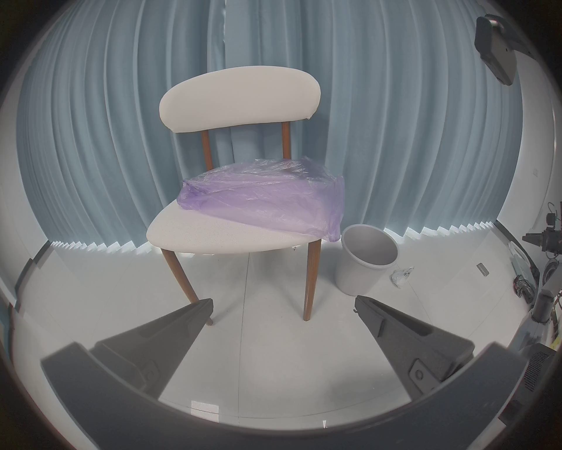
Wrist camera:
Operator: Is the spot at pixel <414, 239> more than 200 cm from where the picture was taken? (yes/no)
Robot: No.
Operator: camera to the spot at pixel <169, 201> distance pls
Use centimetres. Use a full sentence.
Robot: Measured from the camera, the spot at pixel <169, 201> is 61.6 cm away.
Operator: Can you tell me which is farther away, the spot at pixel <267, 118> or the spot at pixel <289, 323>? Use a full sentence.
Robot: Checking the spot at pixel <267, 118> against the spot at pixel <289, 323>, the farther from the camera turns out to be the spot at pixel <289, 323>.
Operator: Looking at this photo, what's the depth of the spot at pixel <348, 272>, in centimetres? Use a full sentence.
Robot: From where the picture was taken, the spot at pixel <348, 272> is about 50.1 cm away.
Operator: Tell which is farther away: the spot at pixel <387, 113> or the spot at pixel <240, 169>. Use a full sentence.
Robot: Of the spot at pixel <387, 113> and the spot at pixel <240, 169>, the more remote from the camera is the spot at pixel <387, 113>.
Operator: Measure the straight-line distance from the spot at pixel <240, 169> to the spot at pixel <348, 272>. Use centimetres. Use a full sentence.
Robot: The distance from the spot at pixel <240, 169> to the spot at pixel <348, 272> is 49.6 cm.
